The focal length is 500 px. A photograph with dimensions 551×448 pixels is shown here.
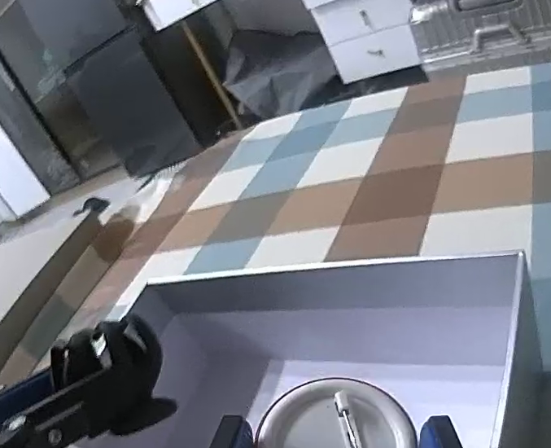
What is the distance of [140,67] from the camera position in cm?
196.1

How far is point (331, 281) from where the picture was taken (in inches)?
7.61

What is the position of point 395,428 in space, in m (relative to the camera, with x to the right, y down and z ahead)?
(0.029, 0.051, 0.116)

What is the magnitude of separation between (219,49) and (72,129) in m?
0.91

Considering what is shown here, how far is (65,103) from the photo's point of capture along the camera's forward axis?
2368 mm

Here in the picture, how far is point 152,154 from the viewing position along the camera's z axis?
7.435 ft

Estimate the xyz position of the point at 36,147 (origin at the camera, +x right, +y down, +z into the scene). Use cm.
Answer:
(-136.9, -47.5, 263.3)

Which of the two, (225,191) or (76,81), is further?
(76,81)

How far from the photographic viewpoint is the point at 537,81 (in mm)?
386

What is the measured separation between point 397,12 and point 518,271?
5.100 ft

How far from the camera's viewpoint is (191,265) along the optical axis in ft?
1.27

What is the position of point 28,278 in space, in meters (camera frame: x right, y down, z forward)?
(-0.237, 0.043, 0.438)

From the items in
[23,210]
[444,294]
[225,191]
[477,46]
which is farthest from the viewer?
[23,210]

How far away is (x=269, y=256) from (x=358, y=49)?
145.8 cm

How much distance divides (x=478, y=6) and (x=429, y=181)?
42.34 inches

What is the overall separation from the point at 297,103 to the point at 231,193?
4.751ft

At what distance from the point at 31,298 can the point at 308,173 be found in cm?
27.3

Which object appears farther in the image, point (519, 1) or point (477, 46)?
point (477, 46)

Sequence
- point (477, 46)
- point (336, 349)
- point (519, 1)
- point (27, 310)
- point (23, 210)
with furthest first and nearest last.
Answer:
point (23, 210) > point (477, 46) > point (519, 1) > point (27, 310) > point (336, 349)

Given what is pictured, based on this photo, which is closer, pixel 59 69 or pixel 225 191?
pixel 225 191

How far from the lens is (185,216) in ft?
1.56

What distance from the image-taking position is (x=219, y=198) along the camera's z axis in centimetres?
47.3

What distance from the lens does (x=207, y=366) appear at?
26.6 cm
